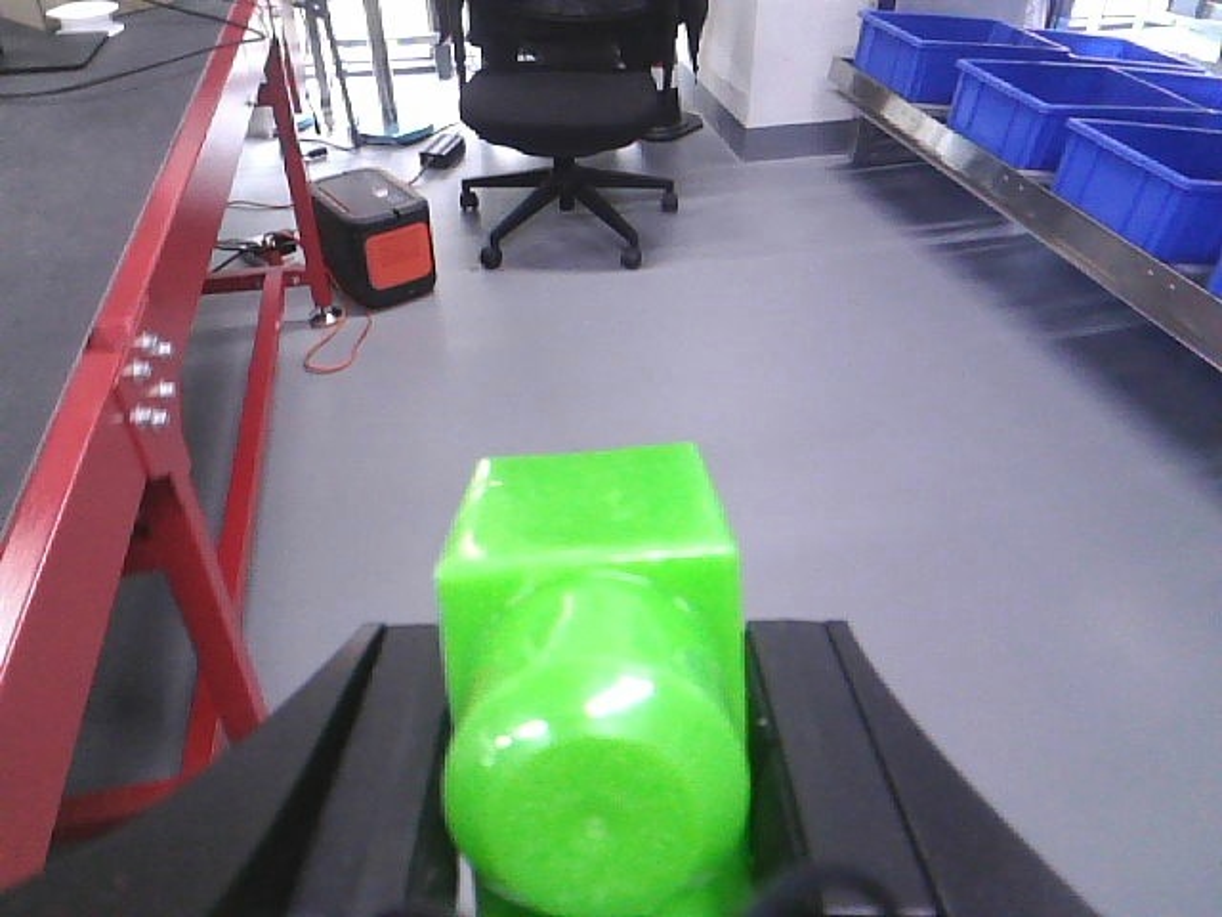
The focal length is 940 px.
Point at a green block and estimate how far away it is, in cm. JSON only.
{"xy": [589, 652], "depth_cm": 8.7}
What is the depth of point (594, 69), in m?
2.546
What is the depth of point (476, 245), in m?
2.569
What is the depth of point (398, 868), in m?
0.077
